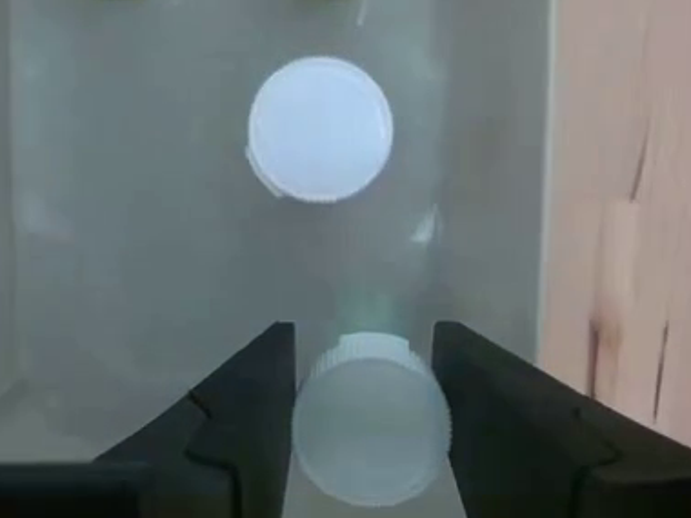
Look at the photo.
What is the fingertip distance to the white-capped pill bottle at [366, 431]? Reply in plain English.

Around 0.021 m, I'd say.

